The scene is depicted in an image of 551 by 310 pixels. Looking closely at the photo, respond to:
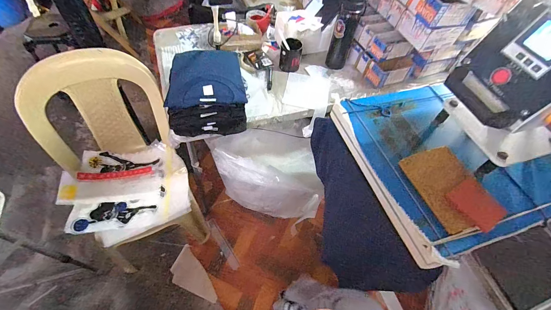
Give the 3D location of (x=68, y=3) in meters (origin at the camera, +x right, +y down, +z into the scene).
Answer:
(-0.731, -0.533, 0.929)

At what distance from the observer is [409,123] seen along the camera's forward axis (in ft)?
2.217

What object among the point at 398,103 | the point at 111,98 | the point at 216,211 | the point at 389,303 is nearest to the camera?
the point at 398,103

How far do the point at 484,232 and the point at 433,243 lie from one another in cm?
11.0

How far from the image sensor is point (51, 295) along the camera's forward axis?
124.3 cm

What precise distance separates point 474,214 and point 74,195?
1.255 m

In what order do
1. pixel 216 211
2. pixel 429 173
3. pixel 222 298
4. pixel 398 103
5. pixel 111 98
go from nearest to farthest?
pixel 429 173 → pixel 398 103 → pixel 111 98 → pixel 222 298 → pixel 216 211

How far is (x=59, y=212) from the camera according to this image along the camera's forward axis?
1.495m

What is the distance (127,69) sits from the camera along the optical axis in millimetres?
1001

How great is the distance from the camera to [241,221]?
1508mm

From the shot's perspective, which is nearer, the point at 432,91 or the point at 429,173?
the point at 429,173

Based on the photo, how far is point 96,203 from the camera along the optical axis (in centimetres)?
101.5

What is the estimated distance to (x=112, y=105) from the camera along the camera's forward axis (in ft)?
3.398

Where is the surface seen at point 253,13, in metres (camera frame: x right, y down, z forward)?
(-0.099, -0.651, 1.210)

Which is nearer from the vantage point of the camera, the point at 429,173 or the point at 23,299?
the point at 429,173

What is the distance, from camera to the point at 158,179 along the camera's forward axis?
1111mm

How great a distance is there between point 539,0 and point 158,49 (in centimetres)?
114.3

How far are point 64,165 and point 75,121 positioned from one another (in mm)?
1026

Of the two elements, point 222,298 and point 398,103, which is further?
point 222,298

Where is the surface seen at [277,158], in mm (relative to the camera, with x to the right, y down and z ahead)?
(10, 16, 1155)

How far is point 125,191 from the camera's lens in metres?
1.063

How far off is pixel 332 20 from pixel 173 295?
1471 millimetres

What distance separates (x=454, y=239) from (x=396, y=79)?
73.2cm
